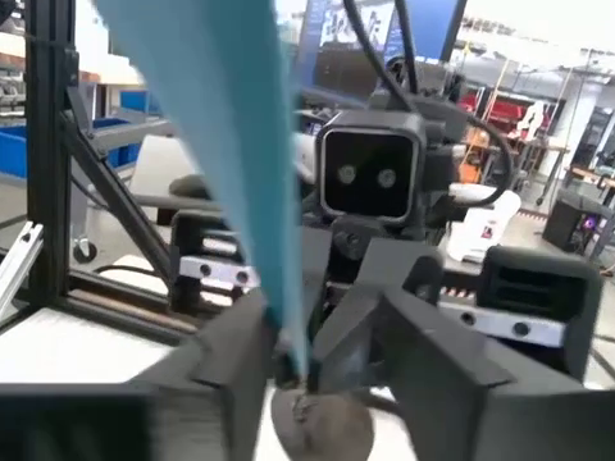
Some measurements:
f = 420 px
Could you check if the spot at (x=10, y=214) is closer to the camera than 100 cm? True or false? false
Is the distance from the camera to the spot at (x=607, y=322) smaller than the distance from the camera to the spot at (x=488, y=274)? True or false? false
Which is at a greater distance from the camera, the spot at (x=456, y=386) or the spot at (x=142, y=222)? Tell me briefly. My answer is the spot at (x=142, y=222).
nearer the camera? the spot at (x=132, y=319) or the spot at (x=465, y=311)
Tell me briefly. It looks like the spot at (x=465, y=311) is nearer.
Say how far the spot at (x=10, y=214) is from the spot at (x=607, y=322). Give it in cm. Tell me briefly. They're about 387.7 cm apart.
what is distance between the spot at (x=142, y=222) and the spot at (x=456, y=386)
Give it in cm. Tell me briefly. 41.3 cm
